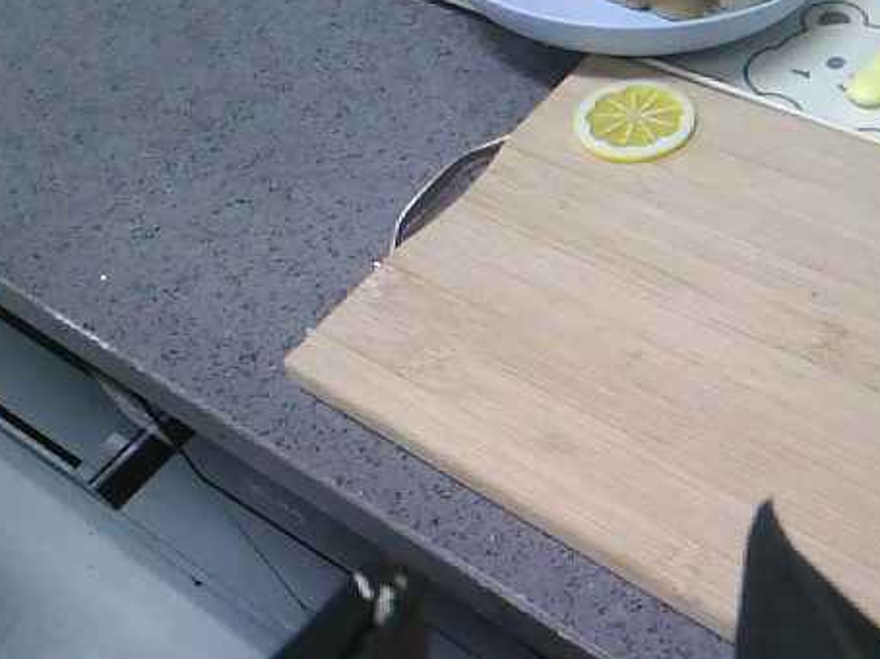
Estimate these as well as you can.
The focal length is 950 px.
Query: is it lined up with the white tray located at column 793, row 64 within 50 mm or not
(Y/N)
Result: N
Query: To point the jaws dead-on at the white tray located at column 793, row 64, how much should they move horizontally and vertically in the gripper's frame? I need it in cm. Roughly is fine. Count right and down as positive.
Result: 12, -4
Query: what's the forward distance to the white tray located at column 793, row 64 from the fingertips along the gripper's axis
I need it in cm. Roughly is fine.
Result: 43
